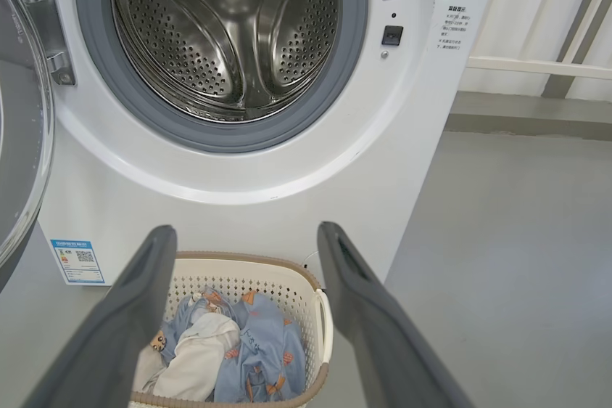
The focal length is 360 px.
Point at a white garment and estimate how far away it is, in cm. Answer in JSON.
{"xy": [207, 340], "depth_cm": 47.4}
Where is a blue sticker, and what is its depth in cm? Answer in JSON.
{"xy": [75, 253], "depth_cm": 57.6}
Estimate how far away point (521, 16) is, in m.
1.20
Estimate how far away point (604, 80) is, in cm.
135.1
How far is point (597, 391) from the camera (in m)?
0.52
